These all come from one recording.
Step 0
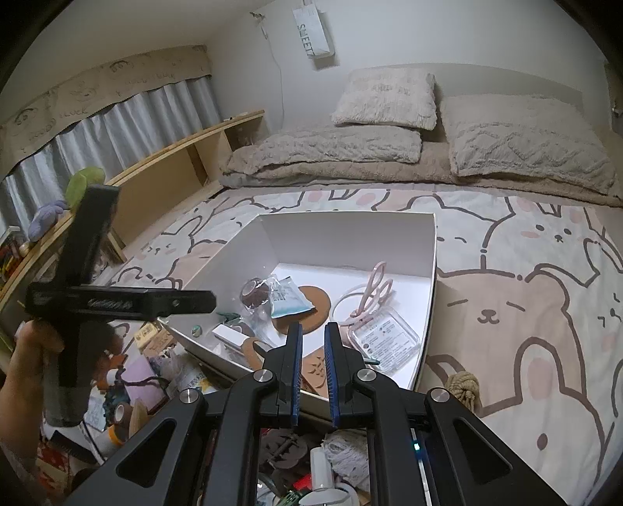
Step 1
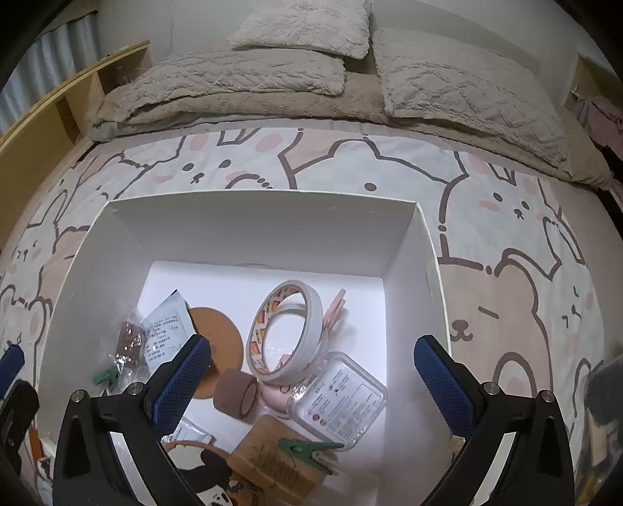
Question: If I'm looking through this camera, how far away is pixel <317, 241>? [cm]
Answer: 22.0

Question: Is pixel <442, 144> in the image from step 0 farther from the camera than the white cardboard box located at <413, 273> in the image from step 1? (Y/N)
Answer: Y

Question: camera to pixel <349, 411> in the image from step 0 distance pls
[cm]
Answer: 6.4

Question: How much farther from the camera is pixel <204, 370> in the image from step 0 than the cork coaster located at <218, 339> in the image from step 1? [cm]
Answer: 5.6

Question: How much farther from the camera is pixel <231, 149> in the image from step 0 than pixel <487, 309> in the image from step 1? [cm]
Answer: 79.0

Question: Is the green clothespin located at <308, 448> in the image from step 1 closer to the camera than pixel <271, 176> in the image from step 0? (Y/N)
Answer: Y

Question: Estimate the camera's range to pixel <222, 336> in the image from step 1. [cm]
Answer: 22.4

